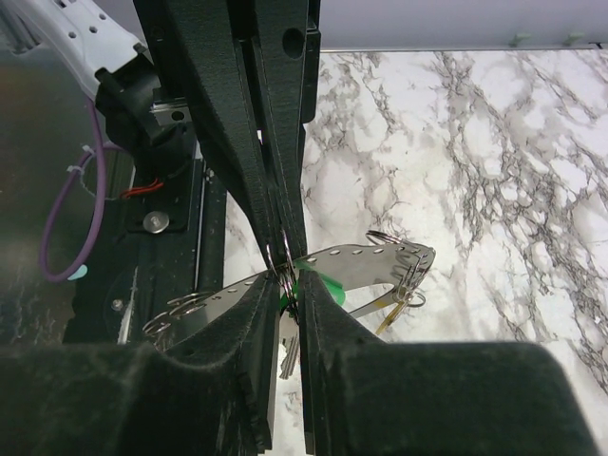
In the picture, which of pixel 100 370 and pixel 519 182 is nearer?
pixel 100 370

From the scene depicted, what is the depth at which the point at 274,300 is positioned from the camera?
11.7 centimetres

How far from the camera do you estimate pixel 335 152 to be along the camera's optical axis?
1.642 ft

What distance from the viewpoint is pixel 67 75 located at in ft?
1.830

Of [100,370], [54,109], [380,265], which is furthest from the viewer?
[54,109]

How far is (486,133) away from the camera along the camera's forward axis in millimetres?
527

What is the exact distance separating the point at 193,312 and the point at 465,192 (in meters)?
0.409

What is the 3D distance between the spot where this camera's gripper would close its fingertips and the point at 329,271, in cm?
1.8

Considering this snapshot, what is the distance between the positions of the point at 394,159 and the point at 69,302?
1.373 ft

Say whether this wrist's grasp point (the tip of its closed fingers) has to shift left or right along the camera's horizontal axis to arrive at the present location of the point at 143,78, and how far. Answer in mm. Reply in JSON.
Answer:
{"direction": "left", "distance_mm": 151}

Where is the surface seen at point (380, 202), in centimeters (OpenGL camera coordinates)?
(9.1, 3.5, -46.2)

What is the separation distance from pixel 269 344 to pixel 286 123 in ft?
0.252

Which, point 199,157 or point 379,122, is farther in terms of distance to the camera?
point 379,122

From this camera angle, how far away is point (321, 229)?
1.445ft

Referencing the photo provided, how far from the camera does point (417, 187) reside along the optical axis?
1.556ft

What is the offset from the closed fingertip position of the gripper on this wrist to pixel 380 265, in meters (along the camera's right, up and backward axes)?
(0.039, 0.004, -0.019)

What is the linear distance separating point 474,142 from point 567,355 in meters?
0.291

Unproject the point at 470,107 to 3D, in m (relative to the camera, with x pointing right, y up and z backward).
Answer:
(0.244, 0.183, -0.552)

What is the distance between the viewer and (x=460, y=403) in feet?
0.097

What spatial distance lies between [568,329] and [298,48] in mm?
415

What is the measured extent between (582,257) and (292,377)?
0.362 metres

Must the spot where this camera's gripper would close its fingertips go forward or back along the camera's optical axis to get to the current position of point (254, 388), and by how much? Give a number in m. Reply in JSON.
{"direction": "back", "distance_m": 0.073}

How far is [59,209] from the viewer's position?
1.444 feet

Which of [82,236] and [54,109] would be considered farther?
[54,109]

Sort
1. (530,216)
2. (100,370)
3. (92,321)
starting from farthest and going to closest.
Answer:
(530,216), (92,321), (100,370)

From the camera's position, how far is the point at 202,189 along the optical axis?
1.530 ft

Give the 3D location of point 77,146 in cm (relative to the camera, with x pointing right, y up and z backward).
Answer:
(-30.5, 11.1, -48.9)
